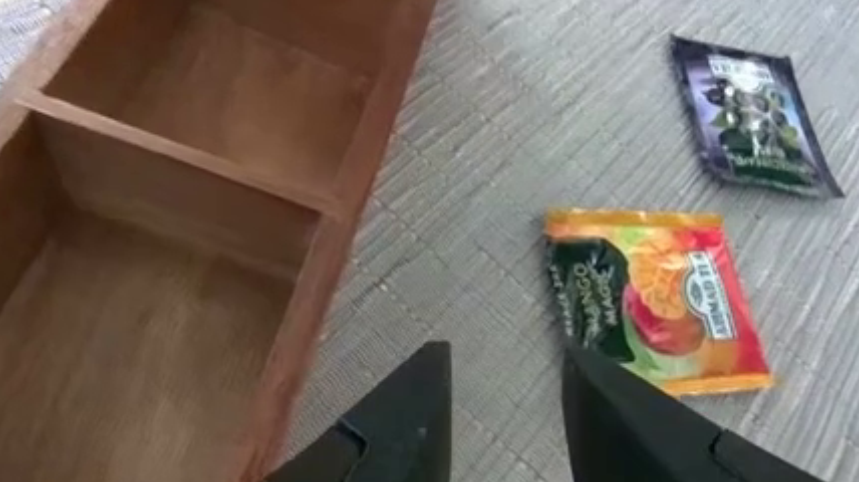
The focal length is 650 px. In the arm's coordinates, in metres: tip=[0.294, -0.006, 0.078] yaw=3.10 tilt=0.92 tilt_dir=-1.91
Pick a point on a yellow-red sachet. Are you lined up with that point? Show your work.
Yellow-red sachet: at (657, 302)
Spot straight below the gripper: (404, 466)
Offset right in the picture ≈ 0.081 m
Offset up in the picture ≈ 0.057 m
Picture right, in the arm's axes = (cos(yaw), sin(yaw)) = (cos(3.10), sin(3.10)) = (-0.999, 0.042)
Picture up, in the arm's axes = (-sin(yaw), cos(yaw)) = (-0.042, -0.999)
Move = offset right × picture right + offset up × picture up = 0.081 × (-0.999, 0.042) + 0.057 × (-0.042, -0.999) = (-0.083, -0.054) m
Target = tip + move = (0.294, -0.006) + (-0.083, -0.054) = (0.211, -0.060) m
Distance to move = √((-0.083)² + (-0.054)²) = 0.099 m
Lined up (within 0.02 m)? 0.099 ≥ 0.02, so no
